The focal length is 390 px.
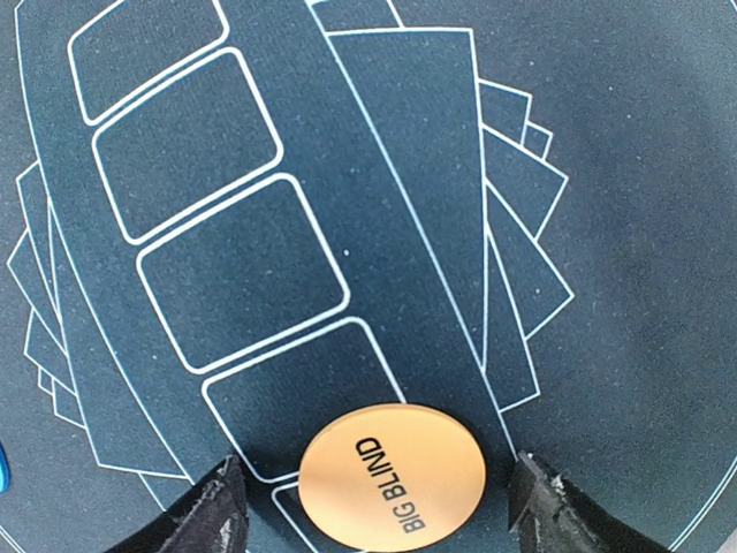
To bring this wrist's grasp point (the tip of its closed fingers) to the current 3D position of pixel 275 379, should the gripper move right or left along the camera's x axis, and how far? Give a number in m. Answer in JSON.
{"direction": "left", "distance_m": 0.025}

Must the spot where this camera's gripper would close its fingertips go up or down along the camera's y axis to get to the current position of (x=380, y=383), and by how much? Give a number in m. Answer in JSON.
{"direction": "up", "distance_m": 0.029}

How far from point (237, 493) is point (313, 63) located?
0.345 ft

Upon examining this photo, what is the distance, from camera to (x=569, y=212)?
0.280ft

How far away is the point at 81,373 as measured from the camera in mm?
89

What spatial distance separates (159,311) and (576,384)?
0.11m

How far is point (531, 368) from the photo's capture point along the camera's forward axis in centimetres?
9.0

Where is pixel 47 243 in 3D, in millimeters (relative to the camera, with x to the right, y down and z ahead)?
(-92, -9, 84)

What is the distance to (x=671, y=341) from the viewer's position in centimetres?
9.0

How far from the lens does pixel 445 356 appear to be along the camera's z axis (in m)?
0.09

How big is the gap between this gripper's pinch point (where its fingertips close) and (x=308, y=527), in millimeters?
28

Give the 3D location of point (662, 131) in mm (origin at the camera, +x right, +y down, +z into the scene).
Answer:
(80, -39, 83)

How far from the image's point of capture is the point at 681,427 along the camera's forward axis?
95mm

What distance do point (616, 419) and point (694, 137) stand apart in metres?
0.09

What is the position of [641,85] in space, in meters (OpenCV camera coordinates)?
(0.073, -0.051, 0.081)

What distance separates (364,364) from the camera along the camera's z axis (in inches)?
3.51

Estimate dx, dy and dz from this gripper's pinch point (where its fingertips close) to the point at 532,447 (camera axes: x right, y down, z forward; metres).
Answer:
(0.041, -0.007, 0.001)

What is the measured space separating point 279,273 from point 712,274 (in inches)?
4.89

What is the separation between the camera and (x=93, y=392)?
0.09 m

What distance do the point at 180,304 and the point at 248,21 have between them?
0.07 m

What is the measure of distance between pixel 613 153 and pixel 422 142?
0.05m

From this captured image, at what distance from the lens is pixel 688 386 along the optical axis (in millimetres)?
93
